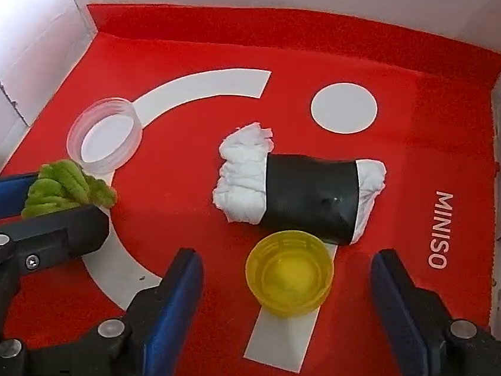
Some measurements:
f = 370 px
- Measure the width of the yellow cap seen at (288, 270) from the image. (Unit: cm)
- 3.0 centimeters.
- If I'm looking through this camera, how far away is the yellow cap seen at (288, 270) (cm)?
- 12.7 centimeters.
